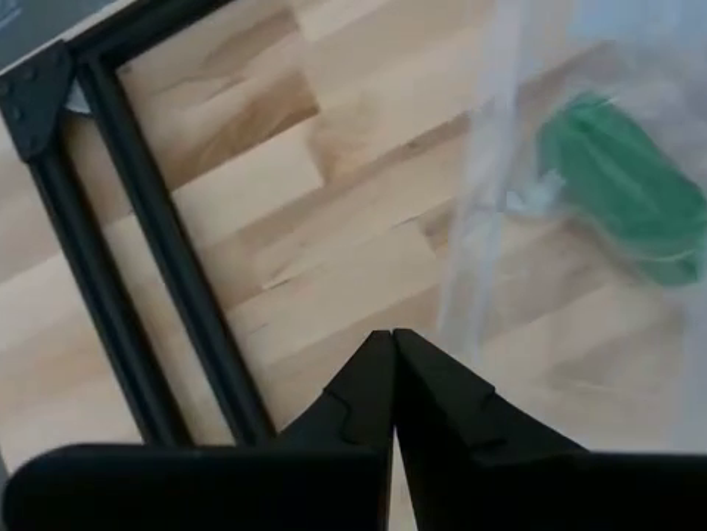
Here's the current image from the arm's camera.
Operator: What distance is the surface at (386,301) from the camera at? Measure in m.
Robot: ~0.310 meters
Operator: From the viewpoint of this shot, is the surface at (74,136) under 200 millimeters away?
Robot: No
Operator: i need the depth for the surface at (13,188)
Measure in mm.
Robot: ~333 millimeters
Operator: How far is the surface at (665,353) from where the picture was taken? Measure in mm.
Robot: ~292 millimeters
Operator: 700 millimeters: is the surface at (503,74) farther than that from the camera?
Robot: No
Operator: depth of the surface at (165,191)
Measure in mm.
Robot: ~323 millimeters
